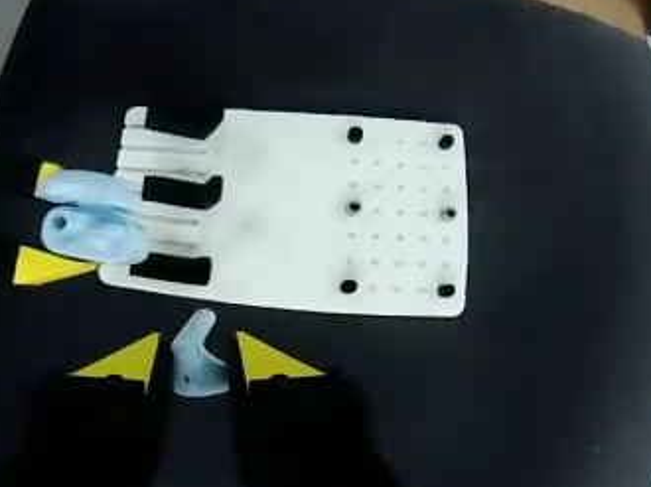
> Of the two, the spot at pixel (46, 308) and the spot at pixel (527, 243), which is closest to the camera?
The spot at pixel (46, 308)
> How far from the camera would you say the spot at pixel (417, 422) is?
Approximately 0.320 m
> What distance separates the spot at pixel (208, 93) from the camera?
Approximately 0.340 m
